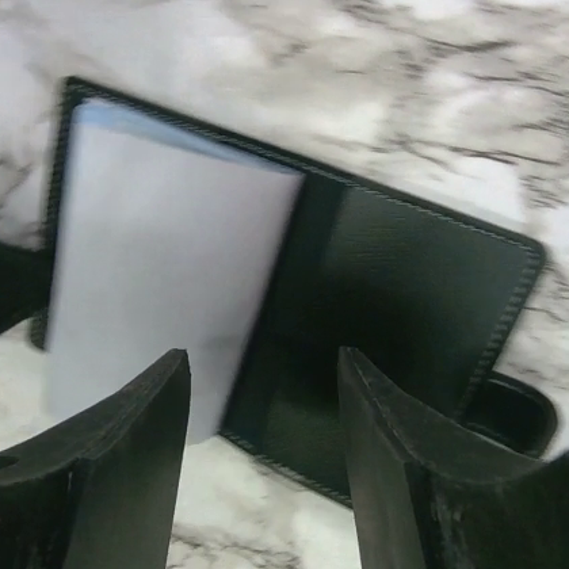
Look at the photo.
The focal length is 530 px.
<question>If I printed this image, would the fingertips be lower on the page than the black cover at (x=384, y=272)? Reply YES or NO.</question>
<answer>YES</answer>
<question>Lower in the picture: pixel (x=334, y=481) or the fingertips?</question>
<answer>pixel (x=334, y=481)</answer>
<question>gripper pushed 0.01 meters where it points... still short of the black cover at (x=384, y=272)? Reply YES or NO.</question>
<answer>YES</answer>
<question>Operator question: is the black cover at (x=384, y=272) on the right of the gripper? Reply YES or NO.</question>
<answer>YES</answer>
